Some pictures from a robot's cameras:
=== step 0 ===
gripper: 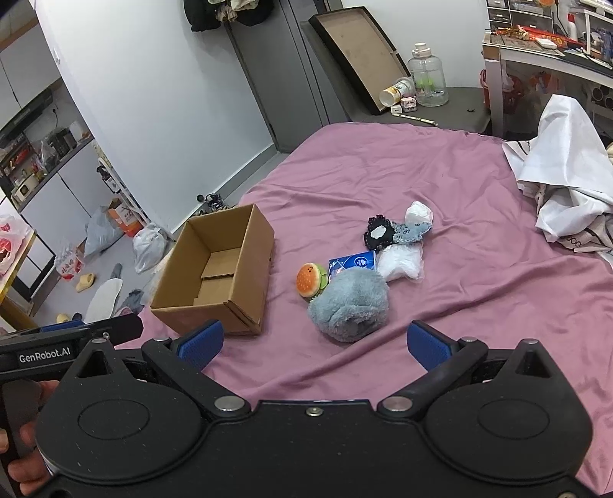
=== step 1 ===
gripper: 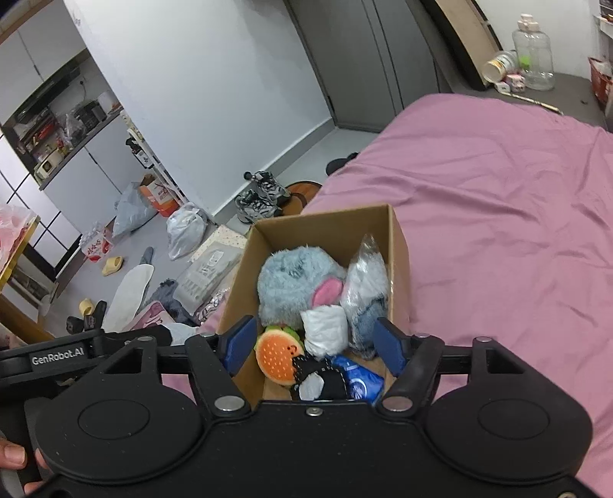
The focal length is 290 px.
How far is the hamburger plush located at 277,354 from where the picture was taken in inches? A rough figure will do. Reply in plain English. From where the picture was taken, the hamburger plush located at 277,354 is about 10 in away.
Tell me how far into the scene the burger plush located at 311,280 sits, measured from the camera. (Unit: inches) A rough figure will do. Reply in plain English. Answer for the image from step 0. The burger plush located at 311,280 has a depth from the camera of 16 in.
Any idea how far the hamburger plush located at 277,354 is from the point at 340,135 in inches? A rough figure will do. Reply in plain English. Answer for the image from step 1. The hamburger plush located at 277,354 and the point at 340,135 sit about 59 in from each other.
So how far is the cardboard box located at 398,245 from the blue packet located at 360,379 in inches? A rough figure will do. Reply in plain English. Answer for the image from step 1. As the crow flies, the cardboard box located at 398,245 to the blue packet located at 360,379 is 5 in.
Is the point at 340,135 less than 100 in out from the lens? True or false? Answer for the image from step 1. True
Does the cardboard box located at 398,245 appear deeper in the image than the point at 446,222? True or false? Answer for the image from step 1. False
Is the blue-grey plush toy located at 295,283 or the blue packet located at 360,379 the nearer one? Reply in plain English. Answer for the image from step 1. Of the blue-grey plush toy located at 295,283 and the blue packet located at 360,379, nearest the camera position is the blue packet.
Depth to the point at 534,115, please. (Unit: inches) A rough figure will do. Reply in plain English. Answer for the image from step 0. The point at 534,115 has a depth from the camera of 26 in.
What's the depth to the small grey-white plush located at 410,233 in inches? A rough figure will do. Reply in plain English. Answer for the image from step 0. The small grey-white plush located at 410,233 appears at a camera distance of 15 in.
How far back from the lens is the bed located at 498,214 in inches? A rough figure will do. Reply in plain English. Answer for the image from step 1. The bed located at 498,214 lies at roughly 12 in from the camera.
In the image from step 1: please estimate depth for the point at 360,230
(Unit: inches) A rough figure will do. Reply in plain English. The camera is separated from the point at 360,230 by 11 in.
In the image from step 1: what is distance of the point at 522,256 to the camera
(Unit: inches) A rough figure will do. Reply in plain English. The photo places the point at 522,256 at a depth of 10 in.
